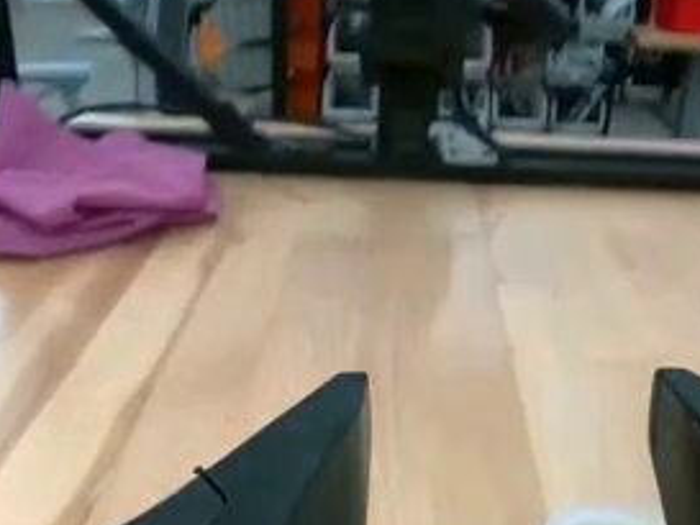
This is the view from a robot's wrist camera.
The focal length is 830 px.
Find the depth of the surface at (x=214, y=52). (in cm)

290.0 centimetres

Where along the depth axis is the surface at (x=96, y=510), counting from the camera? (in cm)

34.8 centimetres

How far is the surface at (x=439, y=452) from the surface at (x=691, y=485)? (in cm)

30.2 centimetres

